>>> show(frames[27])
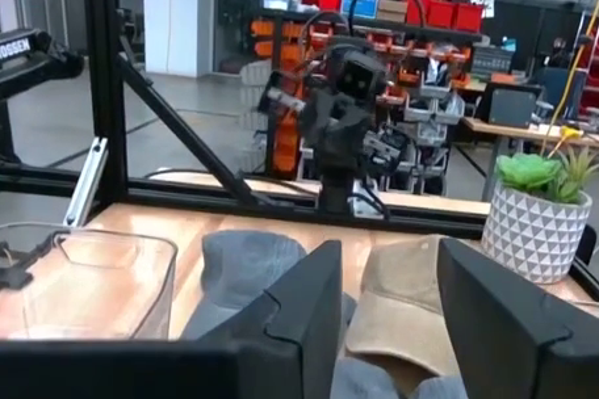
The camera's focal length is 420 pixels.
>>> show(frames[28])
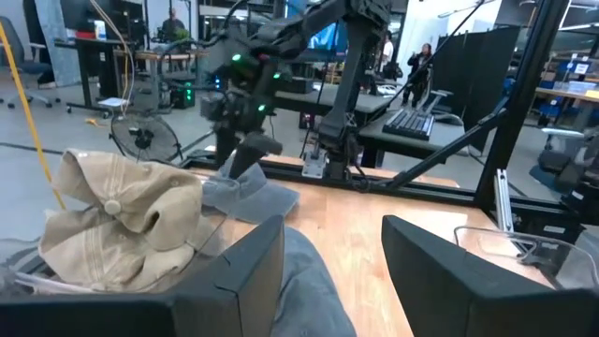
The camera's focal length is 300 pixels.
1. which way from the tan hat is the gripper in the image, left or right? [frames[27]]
left
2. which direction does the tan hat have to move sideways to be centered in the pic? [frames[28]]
right
